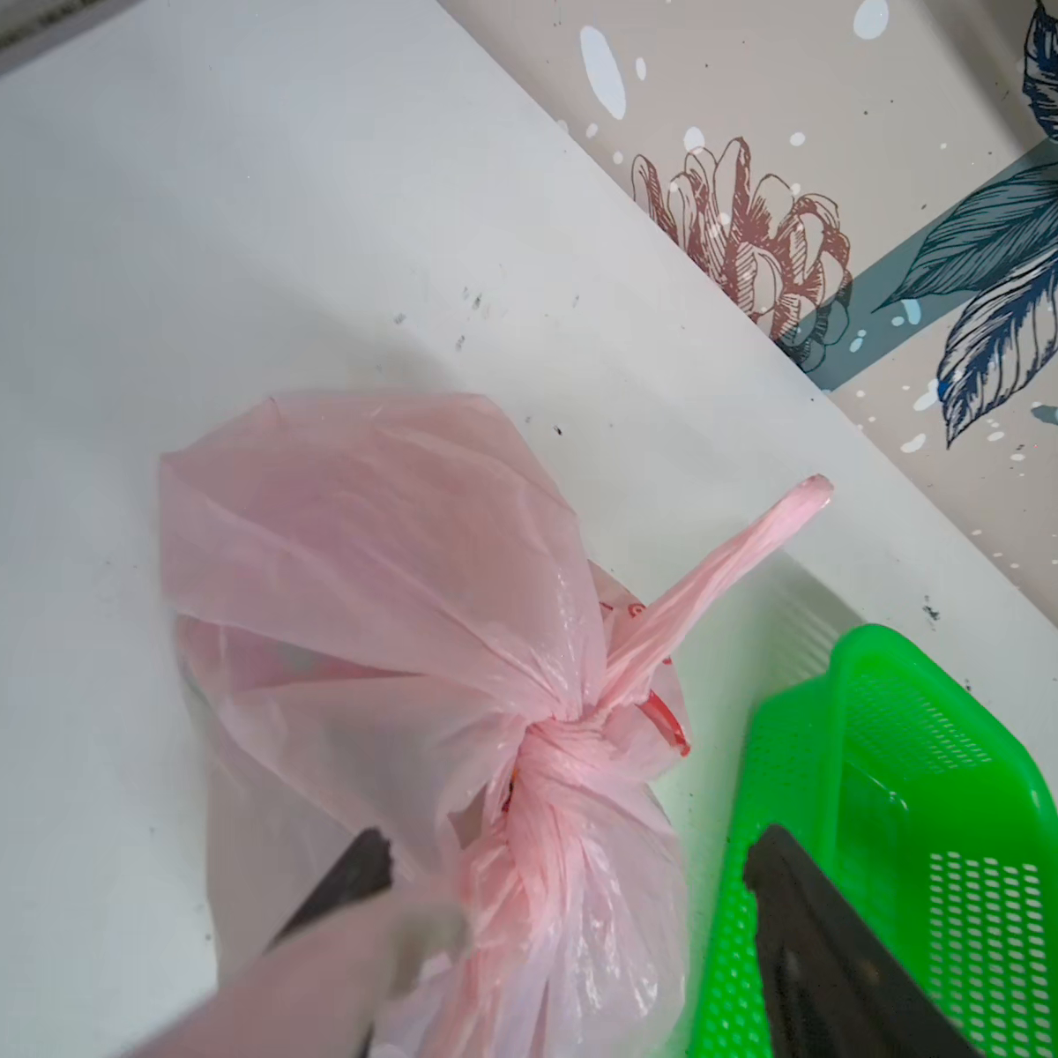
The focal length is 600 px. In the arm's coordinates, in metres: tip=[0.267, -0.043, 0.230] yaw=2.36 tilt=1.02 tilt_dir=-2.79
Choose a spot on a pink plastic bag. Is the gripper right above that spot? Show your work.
Pink plastic bag: pixel (428, 670)
Going straight down, the gripper lands at: (286, 817)
Error right in the image ≈ 0.004 m
Error up in the image ≈ 0.040 m
Image right, in the arm's axes = (cos(yaw), sin(yaw)) = (cos(2.36), sin(2.36)) = (-0.710, 0.704)
Image up, in the arm's axes = (-sin(yaw), cos(yaw)) = (-0.704, -0.710)
Move = error right * image right + error up * image up = 0.004 * (-0.710, 0.704) + 0.040 * (-0.704, -0.710) = (-0.031, -0.026) m
Goal = tip + move = (0.267, -0.043) + (-0.031, -0.026) = (0.236, -0.069) m
Distance to move = sqrt((-0.031)^2 + (-0.026)^2) = 0.040 m
Lined up (within 0.02 m)? 0.040 >= 0.02, so no
